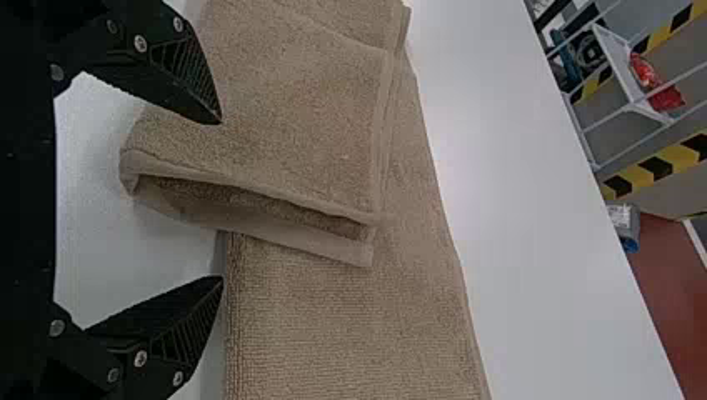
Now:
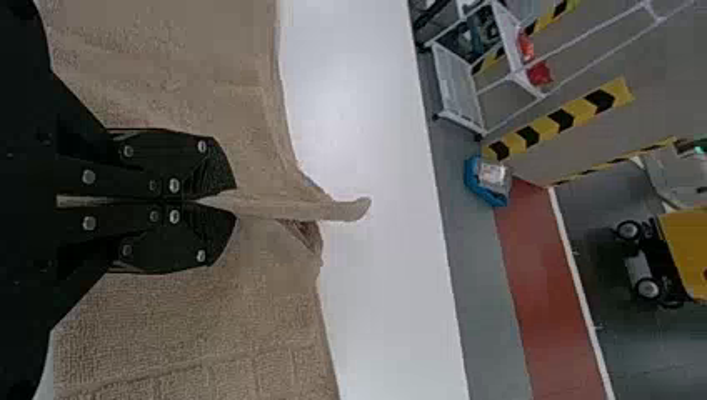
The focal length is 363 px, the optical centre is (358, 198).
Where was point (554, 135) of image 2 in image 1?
[692, 165]
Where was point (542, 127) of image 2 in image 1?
[674, 157]
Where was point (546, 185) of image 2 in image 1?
[680, 218]
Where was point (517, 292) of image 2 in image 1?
[669, 359]
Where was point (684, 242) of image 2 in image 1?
out of view
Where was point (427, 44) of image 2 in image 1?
hidden
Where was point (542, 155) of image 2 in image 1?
[677, 187]
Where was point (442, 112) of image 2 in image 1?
hidden
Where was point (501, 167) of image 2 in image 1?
[623, 207]
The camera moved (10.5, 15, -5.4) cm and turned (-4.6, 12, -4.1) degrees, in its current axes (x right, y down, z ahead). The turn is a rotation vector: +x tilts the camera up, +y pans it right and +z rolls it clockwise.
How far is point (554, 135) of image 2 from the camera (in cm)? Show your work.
In image 1: (692, 165)
Lens distortion: small
Without the rotation = (692, 165) rotated by (4.6, -12, 4.1) degrees = (577, 161)
Disparity in y = 161 − 135 = 26 px
Pixels from centre = 161 − 198 = -37 px
Depth = (focal length × move down − pixels from centre × move ahead) ÷ disparity = (363 × 15 − (-37) × (-5.4)) ÷ 26 = (5445 − 199.8) ÷ 26 = 5245.2 ÷ 26 = 201.7 cm
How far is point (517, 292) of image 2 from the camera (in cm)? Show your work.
In image 1: (669, 359)
Lens distortion: small
Without the rotation = (669, 359) rotated by (4.6, -12, 4.1) degrees = (540, 323)
Disparity in y = 323 − 292 = 31 px
Pixels from centre = 323 − 198 = 125 px
Depth = (focal length × move down − pixels from centre × move ahead) ÷ disparity = (363 × 15 − 125 × (-5.4)) ÷ 31 = (5445 − (-675)) ÷ 31 = 6120 ÷ 31 = 197.4 cm
